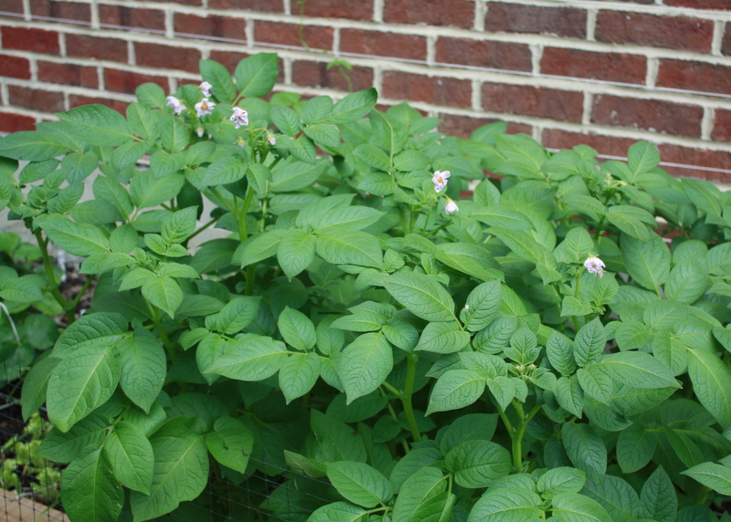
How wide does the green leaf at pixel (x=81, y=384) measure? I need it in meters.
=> It measures about 0.06m.
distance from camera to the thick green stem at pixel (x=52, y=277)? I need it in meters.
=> The depth is 1.35m.
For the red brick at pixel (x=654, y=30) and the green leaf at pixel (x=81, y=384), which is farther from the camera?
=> The red brick is deeper.
